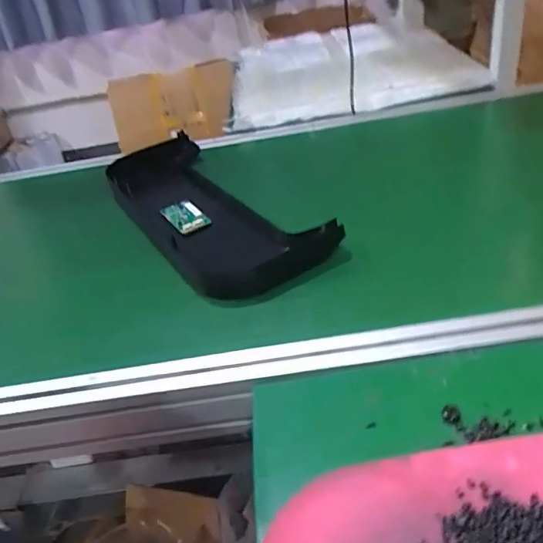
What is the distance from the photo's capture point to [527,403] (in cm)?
42.1

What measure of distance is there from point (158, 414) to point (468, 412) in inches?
11.79

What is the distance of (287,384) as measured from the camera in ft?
1.58

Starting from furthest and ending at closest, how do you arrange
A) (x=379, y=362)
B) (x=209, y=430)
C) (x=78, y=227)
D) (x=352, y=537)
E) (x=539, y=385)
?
(x=78, y=227) → (x=209, y=430) → (x=379, y=362) → (x=539, y=385) → (x=352, y=537)

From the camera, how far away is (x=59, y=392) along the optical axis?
0.52 metres

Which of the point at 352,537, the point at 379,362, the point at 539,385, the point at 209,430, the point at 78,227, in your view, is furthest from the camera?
the point at 78,227

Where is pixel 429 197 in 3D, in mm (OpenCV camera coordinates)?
(354, -167, 1131)

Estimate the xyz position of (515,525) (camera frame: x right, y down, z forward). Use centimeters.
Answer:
(16.1, 16.8, 33.3)

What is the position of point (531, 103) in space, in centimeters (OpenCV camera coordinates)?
(50.0, -32.2, 96.8)

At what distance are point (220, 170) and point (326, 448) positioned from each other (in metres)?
0.78

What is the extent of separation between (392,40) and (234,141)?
2.408 ft

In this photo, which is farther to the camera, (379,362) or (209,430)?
(209,430)

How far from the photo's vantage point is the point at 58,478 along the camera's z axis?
1.18 meters

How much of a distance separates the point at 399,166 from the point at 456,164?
0.12 m

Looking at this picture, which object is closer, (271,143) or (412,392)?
(412,392)

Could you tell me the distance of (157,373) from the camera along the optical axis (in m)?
0.53

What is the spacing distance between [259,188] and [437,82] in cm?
45.3

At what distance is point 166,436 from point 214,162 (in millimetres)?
688

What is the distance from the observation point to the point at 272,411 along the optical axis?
0.46m

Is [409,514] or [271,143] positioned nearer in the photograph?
[409,514]

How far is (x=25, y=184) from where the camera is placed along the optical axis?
1.08 metres

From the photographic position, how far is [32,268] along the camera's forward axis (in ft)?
3.47

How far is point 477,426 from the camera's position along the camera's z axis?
41.1 cm
